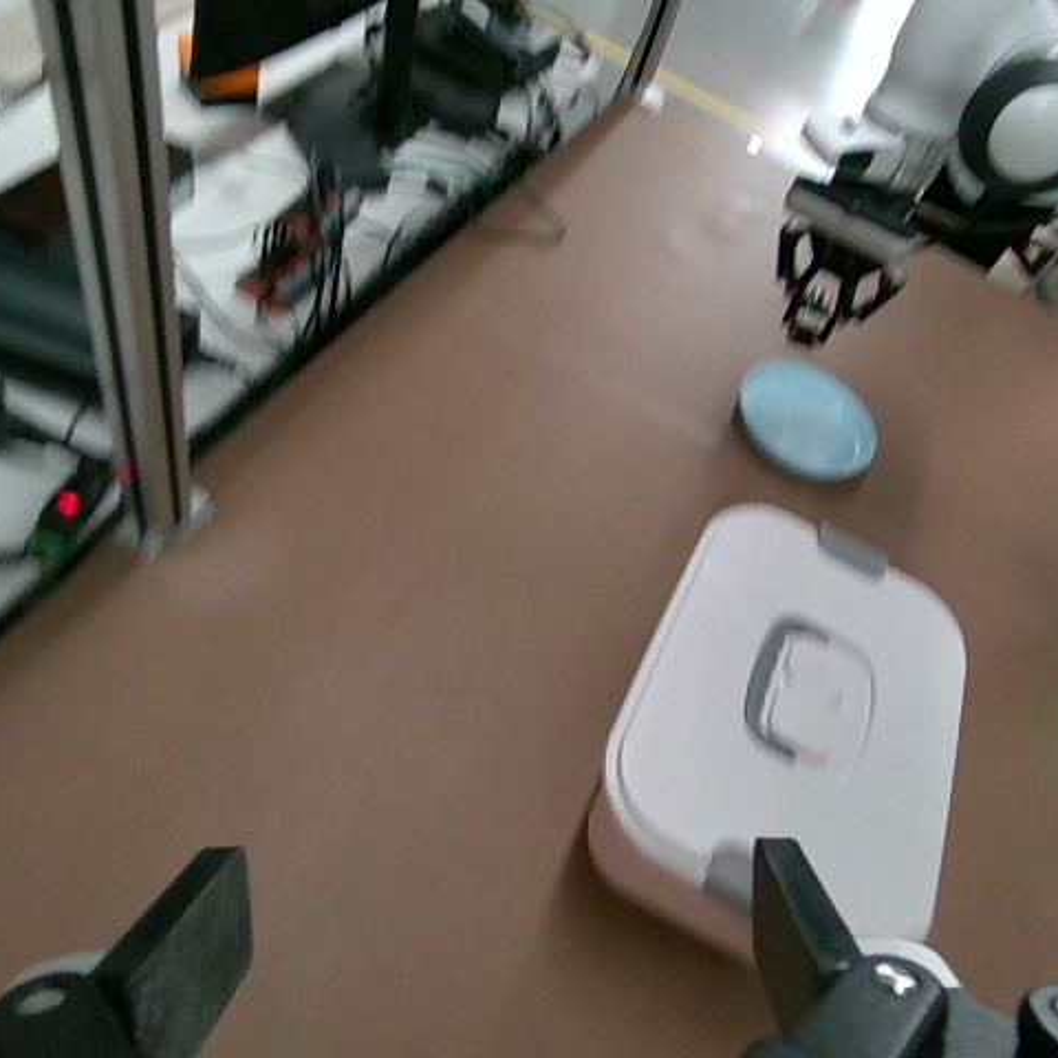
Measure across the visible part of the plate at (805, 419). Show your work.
Actual size: about 18.3 cm
Edges: (753, 368), (858, 472)
Size in pixels = sqrt((858 - 753)^2 + (472 - 368)^2) = 148 px
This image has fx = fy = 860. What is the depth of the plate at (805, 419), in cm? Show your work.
Depth = focal length * actual size / size in pixels = 860 * 18.3 / 148 = 106.3 cm
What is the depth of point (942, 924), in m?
0.718
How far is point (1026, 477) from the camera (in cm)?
114.3
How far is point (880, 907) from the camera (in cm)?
53.5
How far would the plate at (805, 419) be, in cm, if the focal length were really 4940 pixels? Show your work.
Depth = focal length * actual size / size in pixels = 4940 * 18.3 / 148 = 610.8 cm
